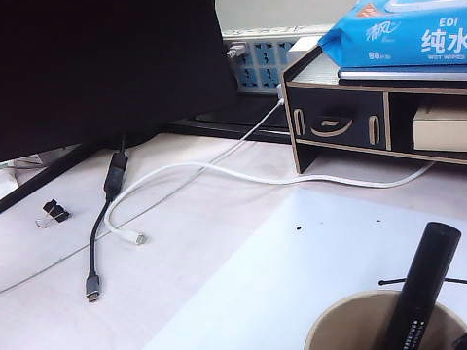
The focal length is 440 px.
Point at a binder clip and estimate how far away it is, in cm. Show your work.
Position in the image: (54, 212)
Endpoints: (40, 227), (61, 206)
Apparent size = sqrt((61 - 40)^2 + (227 - 206)^2) = 30 px
Real size: about 3.7 cm
Distance = focal length * real size / apparent size = 440 * 3.7 / 30 = 54.3 cm
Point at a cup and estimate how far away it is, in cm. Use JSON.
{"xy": [344, 339], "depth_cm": 23.0}
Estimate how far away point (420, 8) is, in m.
0.374
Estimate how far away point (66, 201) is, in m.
0.573
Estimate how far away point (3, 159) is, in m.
0.600
